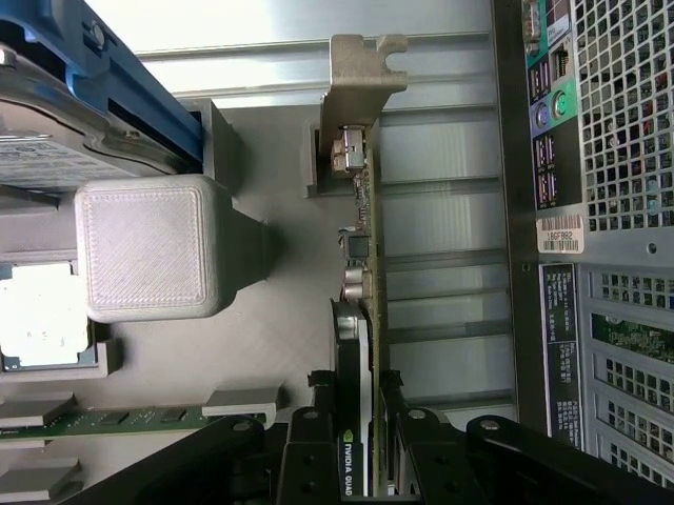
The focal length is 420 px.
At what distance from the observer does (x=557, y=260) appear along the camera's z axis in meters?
0.20

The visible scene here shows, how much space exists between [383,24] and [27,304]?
0.769ft

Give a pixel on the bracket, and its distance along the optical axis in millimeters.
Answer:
(358, 65), 104 millimeters

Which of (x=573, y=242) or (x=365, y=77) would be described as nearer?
(x=365, y=77)

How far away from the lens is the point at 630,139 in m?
0.15

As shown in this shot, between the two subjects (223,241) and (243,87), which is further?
(243,87)

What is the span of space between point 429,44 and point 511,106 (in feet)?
0.19

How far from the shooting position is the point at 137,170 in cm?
16.7

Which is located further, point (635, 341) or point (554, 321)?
point (554, 321)

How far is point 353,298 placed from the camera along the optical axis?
160 millimetres

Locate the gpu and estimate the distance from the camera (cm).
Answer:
(372, 243), 14.9 cm

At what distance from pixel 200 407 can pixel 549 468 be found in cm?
17.7

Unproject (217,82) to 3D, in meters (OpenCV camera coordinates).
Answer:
(-0.064, -0.096, 0.224)

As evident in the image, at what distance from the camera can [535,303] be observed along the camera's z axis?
21.4 centimetres

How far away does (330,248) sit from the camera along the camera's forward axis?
0.734ft

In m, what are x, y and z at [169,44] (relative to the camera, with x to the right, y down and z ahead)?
(-0.091, -0.116, 0.223)

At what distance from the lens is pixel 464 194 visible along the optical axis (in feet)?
0.75

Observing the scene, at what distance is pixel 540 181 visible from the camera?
0.675 feet

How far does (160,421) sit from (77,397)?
5.5cm
